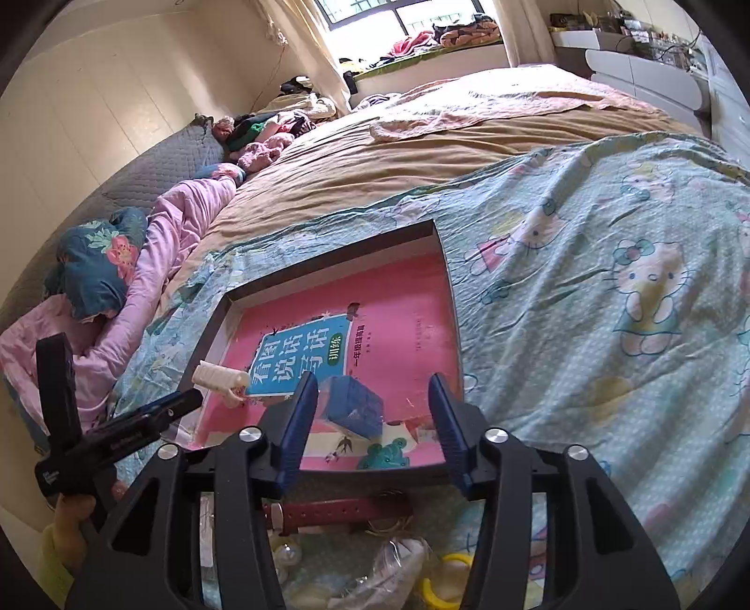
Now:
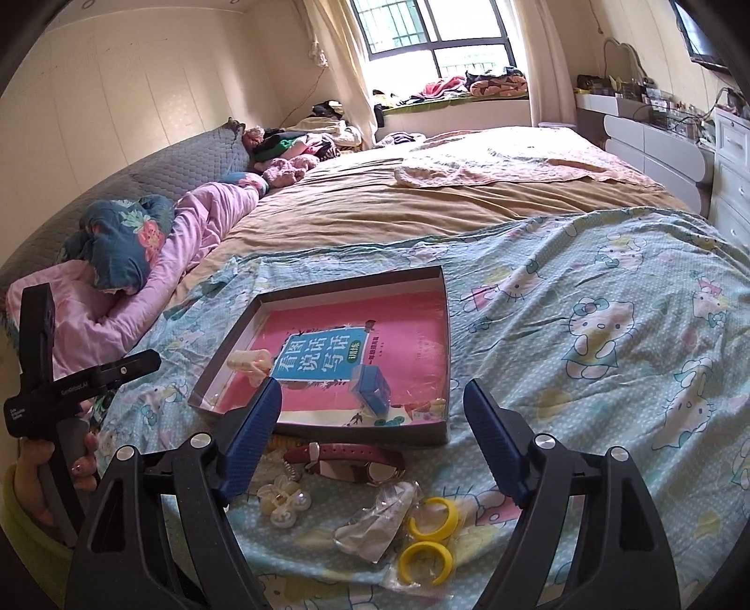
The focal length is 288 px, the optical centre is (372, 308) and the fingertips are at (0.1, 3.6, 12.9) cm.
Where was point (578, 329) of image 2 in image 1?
[626, 284]
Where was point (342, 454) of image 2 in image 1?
[315, 518]
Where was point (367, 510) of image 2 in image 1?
[362, 581]
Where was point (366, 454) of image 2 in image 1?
[350, 514]
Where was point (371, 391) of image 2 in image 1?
[343, 415]
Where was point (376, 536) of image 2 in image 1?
[378, 609]
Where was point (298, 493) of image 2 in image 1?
[284, 547]
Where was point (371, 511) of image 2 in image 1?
[367, 582]
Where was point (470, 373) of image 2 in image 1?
[491, 363]
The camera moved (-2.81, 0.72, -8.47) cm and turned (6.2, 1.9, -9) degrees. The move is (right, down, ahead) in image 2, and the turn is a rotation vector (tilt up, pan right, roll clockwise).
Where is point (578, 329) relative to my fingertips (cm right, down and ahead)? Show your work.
Match in image 1: (626, 284)
Lens distortion: too large to triangulate
Depth ≈ 25.0 cm
Right of the camera ≈ 22.1 cm
Down from the camera ≈ 2.2 cm
Offset = (right, down, depth) − fingertips = (22.1, 2.2, 25.0) − (0.1, 3.6, 12.9) = (22.0, -1.4, 12.1) cm
If I closed now, would that point be between the fingertips? no
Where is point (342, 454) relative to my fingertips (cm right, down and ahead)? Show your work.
Match in image 1: (315, 518)
Lens distortion: too large to triangulate
Depth ≈ 18.7 cm
Right of the camera ≈ -2.1 cm
Down from the camera ≈ 10.5 cm
Offset = (right, down, depth) − fingertips = (-2.1, 10.5, 18.7) − (0.1, 3.6, 12.9) = (-2.2, 6.9, 5.8) cm
If I closed now, would that point be between the fingertips? no
